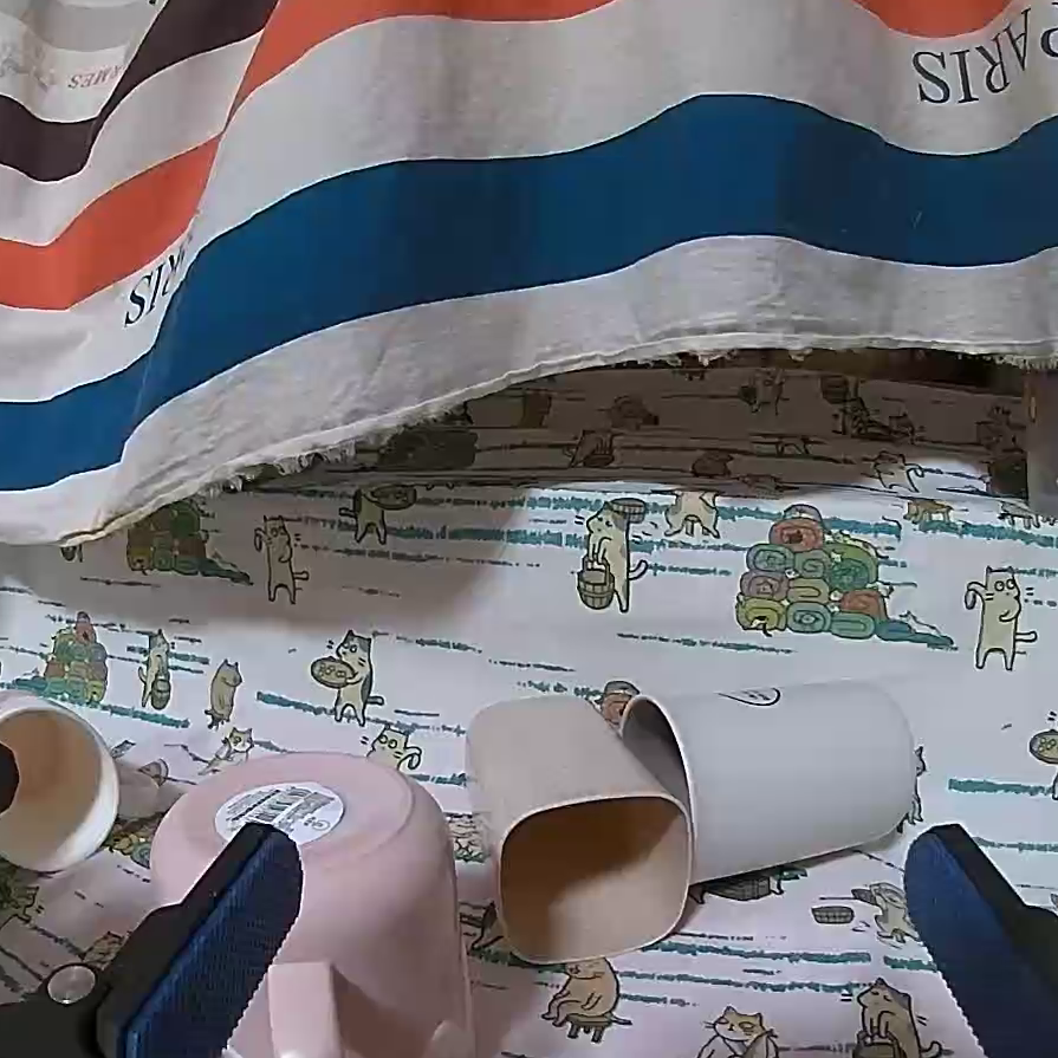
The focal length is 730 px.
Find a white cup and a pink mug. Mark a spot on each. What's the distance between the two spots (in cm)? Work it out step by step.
White cup: at (792, 772), depth ≈ 26.8 cm
Pink mug: at (358, 1023), depth ≈ 14.6 cm
Difference in the image plane ≈ 13.5 cm
Depth difference = 26.8 - 14.6 = 12.2 cm
Straight-line distance = √(difference in the image plane² + depth difference²) = √(13.5² + 12.2²) = 18.2 cm
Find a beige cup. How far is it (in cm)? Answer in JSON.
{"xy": [589, 836], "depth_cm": 30.0}
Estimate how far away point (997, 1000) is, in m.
0.072
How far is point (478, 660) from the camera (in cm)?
38.3
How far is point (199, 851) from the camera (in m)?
0.148
